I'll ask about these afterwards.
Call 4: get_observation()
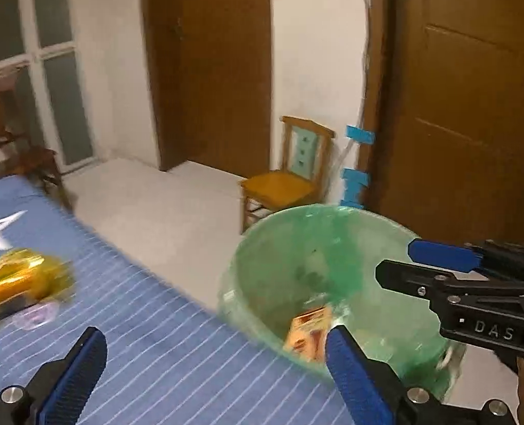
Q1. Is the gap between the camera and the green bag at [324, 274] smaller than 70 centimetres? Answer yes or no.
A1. Yes.

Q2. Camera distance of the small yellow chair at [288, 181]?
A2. About 139.3 centimetres.

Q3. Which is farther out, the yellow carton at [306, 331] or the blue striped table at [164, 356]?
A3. The yellow carton.

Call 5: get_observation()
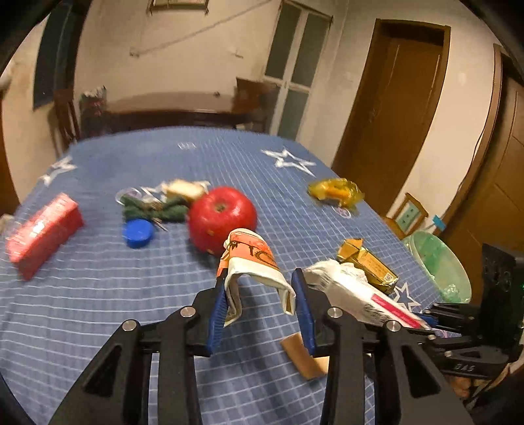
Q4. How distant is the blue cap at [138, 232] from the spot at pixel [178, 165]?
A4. About 21.7 centimetres.

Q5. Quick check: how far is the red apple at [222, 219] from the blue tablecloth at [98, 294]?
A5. About 16.6 centimetres.

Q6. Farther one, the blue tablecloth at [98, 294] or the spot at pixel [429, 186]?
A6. The spot at pixel [429, 186].

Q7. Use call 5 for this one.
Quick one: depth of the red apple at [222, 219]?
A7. About 20.4 centimetres.

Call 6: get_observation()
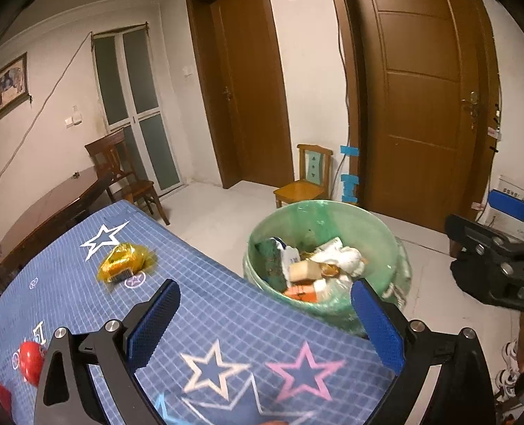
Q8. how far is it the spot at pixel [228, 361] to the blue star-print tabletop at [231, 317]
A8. About 5.5 centimetres.

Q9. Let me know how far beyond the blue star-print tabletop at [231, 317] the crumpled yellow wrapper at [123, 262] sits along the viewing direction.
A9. About 6.5 centimetres.

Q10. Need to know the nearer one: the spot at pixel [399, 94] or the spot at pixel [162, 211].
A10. The spot at pixel [399, 94].

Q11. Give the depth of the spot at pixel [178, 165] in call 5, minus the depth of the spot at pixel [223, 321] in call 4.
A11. 14.1 centimetres.

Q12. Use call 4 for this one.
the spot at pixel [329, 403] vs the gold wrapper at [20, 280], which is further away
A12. The gold wrapper at [20, 280].

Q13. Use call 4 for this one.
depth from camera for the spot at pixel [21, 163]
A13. About 135.3 centimetres.

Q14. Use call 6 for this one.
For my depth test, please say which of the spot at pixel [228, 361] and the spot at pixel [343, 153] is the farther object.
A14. The spot at pixel [343, 153].

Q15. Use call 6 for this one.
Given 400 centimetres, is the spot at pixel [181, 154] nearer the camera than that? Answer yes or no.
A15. Yes.

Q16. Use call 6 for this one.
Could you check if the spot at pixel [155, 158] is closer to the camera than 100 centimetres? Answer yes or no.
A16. No.

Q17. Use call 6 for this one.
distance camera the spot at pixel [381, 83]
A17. About 97.7 centimetres.

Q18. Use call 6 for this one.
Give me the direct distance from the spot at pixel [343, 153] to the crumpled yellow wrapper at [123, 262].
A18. About 122.1 centimetres.

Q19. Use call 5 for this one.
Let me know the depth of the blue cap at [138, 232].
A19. About 21.7 centimetres.

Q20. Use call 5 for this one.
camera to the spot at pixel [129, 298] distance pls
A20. About 16.4 centimetres.

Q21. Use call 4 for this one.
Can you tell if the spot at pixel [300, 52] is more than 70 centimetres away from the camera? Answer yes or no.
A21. Yes.

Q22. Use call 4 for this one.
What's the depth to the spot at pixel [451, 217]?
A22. About 131.0 centimetres.

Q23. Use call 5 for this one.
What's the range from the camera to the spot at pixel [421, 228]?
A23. About 112.6 centimetres.

